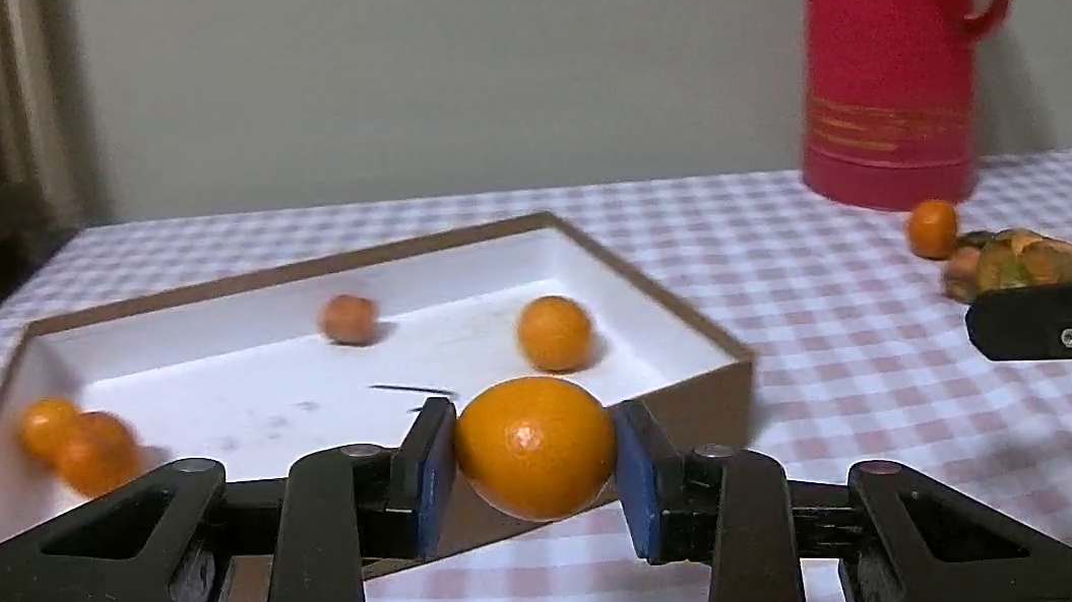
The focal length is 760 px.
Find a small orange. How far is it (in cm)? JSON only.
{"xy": [533, 444], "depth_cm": 13.9}
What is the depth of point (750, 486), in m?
0.095
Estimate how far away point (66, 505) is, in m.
0.284
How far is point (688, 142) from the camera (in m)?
0.686
